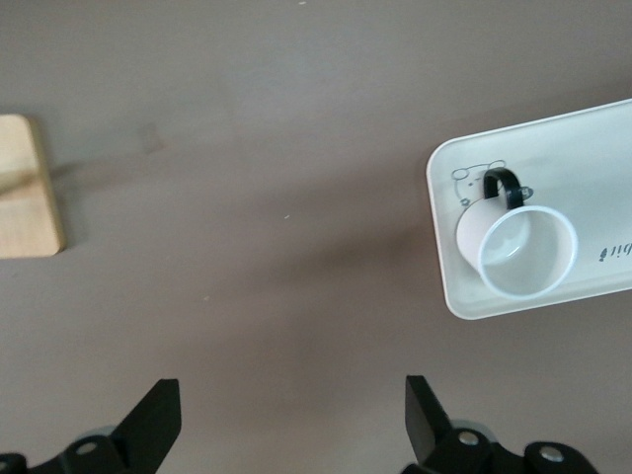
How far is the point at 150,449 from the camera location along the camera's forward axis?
0.124 metres

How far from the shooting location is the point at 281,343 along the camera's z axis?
49.1 cm

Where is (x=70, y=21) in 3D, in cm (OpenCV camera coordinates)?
(-25.6, -22.7, 39.1)

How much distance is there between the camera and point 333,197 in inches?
17.22

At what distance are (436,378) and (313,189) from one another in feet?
0.973

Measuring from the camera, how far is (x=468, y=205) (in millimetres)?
436

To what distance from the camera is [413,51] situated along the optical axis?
393 millimetres

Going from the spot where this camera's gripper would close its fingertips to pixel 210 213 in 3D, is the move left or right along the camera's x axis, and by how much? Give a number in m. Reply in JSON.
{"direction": "left", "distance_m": 0.116}

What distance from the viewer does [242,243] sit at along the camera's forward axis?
45.4cm

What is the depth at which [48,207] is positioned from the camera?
436 mm

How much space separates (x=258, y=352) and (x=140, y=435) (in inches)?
15.25

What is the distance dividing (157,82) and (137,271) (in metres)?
0.221

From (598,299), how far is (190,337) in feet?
1.686

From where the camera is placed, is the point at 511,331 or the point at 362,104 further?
the point at 511,331

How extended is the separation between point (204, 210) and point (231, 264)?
0.071m

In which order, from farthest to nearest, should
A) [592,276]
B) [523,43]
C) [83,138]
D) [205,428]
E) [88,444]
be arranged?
[205,428] > [592,276] > [83,138] > [523,43] > [88,444]

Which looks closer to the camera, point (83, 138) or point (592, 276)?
point (83, 138)

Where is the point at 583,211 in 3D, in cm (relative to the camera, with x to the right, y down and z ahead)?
(30.4, -3.4, 43.6)

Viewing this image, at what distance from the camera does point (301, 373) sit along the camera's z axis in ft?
1.649

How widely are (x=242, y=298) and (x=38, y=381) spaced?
0.313 m

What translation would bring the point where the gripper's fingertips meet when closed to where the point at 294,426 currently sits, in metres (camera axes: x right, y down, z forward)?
(-0.023, 0.193, 0.362)

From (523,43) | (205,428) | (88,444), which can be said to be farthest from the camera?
(205,428)

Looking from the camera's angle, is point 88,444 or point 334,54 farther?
point 334,54

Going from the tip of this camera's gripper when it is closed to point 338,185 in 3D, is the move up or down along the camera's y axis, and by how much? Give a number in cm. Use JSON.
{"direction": "up", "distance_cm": 12.6}

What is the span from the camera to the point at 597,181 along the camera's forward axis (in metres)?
0.425

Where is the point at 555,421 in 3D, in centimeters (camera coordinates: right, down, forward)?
(32.2, 24.5, 51.6)

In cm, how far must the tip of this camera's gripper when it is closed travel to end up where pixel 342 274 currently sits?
30.2
